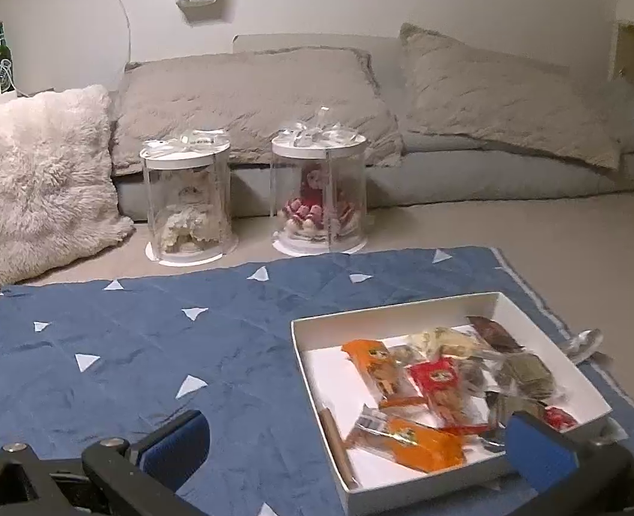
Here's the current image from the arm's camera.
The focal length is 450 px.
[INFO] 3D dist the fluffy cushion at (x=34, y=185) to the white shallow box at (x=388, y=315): 69.6 cm
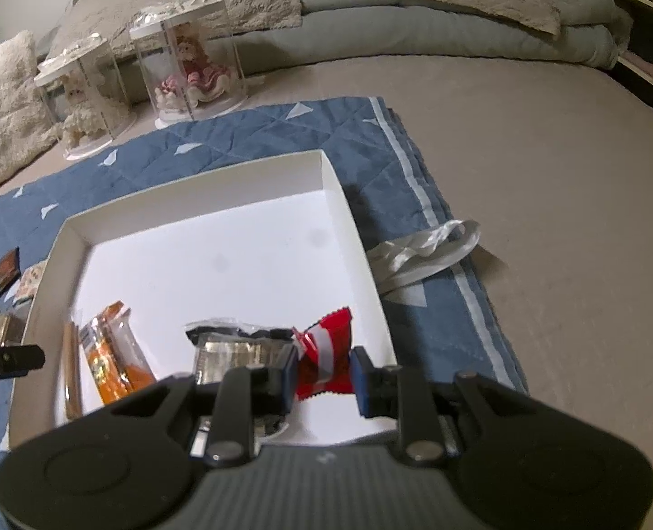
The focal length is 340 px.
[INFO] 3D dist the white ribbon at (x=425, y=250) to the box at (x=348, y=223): 7.4 cm
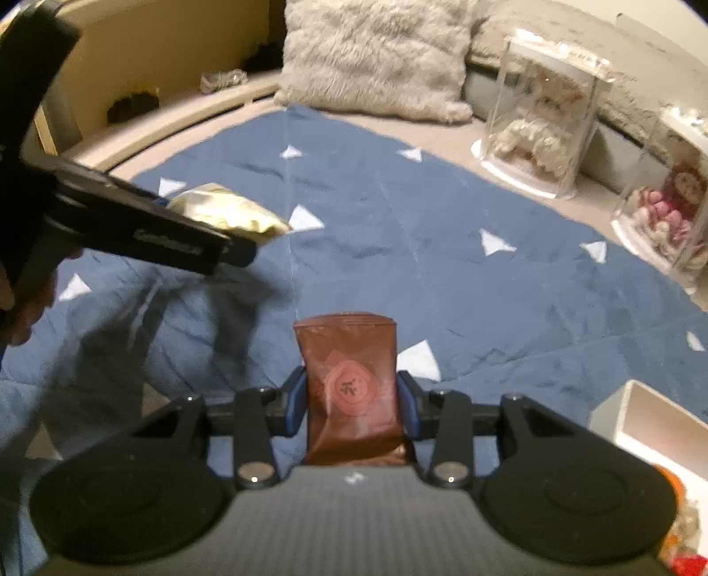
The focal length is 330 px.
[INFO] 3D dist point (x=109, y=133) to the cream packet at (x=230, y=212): 53.4 cm
